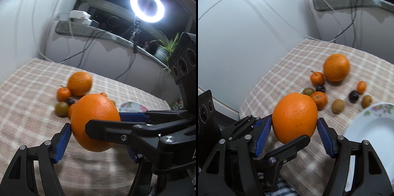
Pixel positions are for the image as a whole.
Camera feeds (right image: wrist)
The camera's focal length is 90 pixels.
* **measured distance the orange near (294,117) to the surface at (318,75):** 0.152 meters
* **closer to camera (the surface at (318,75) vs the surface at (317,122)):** The surface at (317,122)
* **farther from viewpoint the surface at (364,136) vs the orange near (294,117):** The surface at (364,136)
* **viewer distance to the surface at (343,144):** 0.065 meters
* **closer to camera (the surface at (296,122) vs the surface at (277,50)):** The surface at (296,122)
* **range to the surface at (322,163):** 0.142 meters
